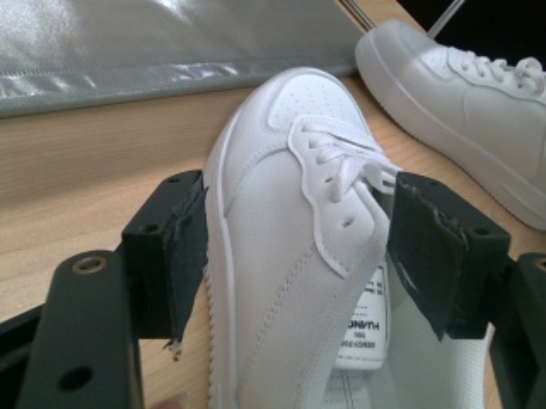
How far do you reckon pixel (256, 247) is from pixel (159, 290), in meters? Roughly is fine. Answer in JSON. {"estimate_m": 0.08}
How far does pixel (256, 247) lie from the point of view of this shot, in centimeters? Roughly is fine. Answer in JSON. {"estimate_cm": 16}
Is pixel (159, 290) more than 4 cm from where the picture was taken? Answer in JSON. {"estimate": true}
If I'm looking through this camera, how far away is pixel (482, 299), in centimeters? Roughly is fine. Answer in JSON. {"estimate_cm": 8}
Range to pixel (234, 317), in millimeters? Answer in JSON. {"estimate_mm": 153}
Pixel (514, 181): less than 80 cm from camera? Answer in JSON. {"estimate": true}
